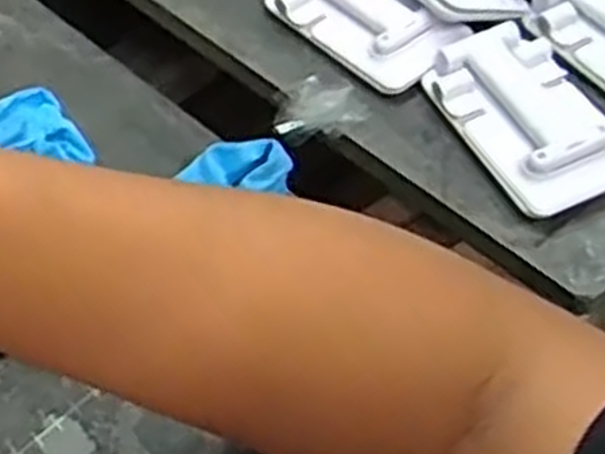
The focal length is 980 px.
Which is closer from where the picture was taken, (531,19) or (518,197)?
(518,197)

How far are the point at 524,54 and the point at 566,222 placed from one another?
10.2 cm

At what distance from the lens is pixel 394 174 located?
0.49 m

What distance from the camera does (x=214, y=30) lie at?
1.822 ft

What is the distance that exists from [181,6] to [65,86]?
0.281 feet

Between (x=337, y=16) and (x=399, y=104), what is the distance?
0.210 ft

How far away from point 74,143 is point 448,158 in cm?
18.7

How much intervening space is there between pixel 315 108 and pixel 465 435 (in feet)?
0.75

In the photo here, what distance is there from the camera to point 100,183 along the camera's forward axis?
291 mm

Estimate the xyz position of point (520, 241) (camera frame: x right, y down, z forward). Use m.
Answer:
(0.100, 0.006, 0.460)

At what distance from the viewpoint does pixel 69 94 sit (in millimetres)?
533

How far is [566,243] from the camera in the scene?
0.46 m

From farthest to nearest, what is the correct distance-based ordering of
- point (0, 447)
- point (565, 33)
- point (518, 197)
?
point (565, 33)
point (518, 197)
point (0, 447)

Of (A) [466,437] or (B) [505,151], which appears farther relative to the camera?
(B) [505,151]

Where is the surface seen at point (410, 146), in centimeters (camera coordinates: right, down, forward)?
(5.4, -4.1, 49.4)

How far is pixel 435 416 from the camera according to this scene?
0.33 meters

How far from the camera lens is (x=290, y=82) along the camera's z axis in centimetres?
53.2

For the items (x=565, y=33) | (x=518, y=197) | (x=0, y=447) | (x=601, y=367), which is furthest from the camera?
(x=565, y=33)

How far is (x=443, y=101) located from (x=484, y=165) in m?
0.04

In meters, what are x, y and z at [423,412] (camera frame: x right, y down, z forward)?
(0.039, 0.061, 0.330)

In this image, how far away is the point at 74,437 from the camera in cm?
41.4

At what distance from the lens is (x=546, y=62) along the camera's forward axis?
0.51 metres

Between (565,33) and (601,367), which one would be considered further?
(565,33)
